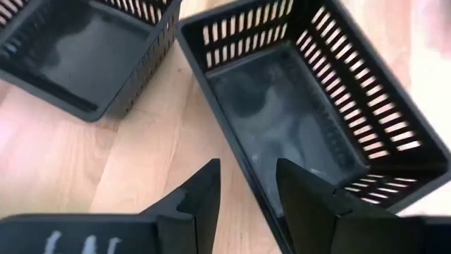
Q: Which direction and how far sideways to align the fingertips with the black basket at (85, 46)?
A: left 12.8 centimeters
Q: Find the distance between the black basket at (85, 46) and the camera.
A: 18.9 centimeters
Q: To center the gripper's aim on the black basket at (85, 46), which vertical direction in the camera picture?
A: up
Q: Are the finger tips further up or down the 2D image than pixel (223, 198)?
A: up
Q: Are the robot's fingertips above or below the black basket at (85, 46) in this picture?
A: below
